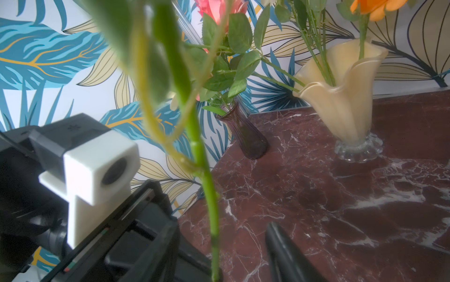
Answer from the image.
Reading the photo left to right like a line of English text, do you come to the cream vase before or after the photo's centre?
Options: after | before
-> after
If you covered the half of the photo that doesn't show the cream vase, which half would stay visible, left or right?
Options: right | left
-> right
